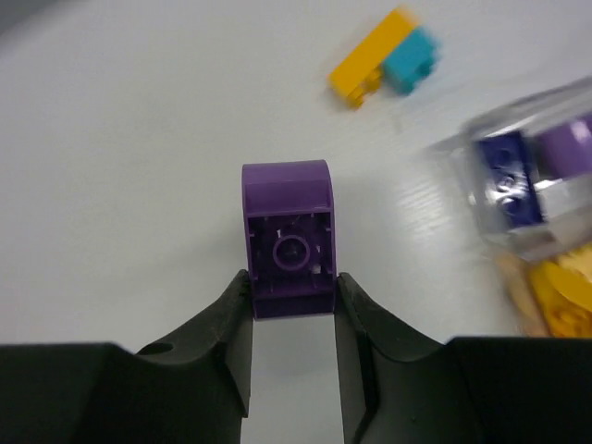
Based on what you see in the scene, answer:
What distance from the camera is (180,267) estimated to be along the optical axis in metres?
0.303

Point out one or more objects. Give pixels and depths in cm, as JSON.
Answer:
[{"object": "table", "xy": [111, 166], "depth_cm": 31.5}]

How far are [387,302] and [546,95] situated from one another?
0.584 ft

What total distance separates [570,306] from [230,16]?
0.313 meters

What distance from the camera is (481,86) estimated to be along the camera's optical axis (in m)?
0.250

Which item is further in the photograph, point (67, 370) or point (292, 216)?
point (292, 216)

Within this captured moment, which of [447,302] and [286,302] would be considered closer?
[286,302]

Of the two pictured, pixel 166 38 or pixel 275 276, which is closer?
pixel 275 276

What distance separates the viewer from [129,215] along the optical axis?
31.2 cm

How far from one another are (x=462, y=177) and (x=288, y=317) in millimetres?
180

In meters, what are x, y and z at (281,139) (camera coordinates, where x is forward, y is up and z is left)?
(0.282, 0.066, 0.015)

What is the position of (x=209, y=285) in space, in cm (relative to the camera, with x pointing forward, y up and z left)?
(29.7, -5.0, 7.4)

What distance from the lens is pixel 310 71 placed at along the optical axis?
0.905ft

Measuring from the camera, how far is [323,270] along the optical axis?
13.5cm

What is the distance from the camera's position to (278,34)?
0.281m

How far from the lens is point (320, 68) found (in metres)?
0.274

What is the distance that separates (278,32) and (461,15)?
0.133m

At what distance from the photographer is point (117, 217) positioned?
1.034 feet
